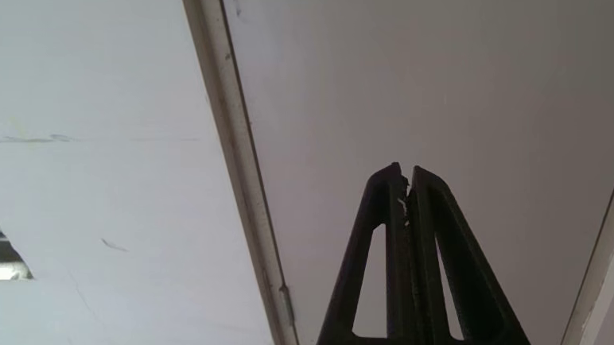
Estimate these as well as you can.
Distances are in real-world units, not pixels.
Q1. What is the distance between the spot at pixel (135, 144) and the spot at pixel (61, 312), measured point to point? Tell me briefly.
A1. I'd say 0.468 meters.

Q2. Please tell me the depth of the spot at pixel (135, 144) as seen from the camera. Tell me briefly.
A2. Close to 0.731 meters.

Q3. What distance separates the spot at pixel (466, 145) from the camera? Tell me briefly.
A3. Looks like 0.679 meters.

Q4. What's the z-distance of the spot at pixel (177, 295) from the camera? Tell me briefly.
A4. It's about 0.920 meters away.

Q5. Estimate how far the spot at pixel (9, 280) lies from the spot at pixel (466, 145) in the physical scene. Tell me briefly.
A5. Close to 0.827 meters.

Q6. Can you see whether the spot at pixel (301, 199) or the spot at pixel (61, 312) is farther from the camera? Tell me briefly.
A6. The spot at pixel (61, 312), by depth.

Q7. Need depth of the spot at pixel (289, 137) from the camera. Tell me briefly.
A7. Looks like 0.720 meters.

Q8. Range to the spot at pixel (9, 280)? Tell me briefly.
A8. I'd estimate 0.969 meters.

